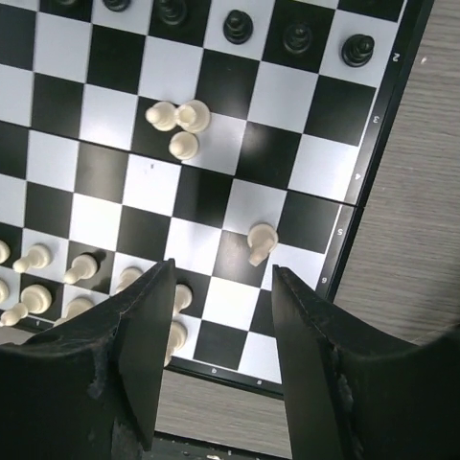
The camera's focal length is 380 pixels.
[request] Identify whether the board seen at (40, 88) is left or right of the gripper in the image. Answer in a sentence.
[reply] In the photo, the board seen at (40, 88) is found to the left of the gripper.
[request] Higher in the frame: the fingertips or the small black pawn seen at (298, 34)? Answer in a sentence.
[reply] In the frame, the small black pawn seen at (298, 34) appears higher than the fingertips.
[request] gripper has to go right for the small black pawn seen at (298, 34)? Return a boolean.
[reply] True
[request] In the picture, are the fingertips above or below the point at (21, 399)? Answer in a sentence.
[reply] In the picture, the fingertips are above the point at (21, 399).
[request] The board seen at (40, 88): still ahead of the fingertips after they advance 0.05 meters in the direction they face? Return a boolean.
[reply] True
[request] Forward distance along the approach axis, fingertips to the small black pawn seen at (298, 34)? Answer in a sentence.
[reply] Moving straight along its axis, the tool tip reaches the level of the small black pawn seen at (298, 34) after 0.104 meters.
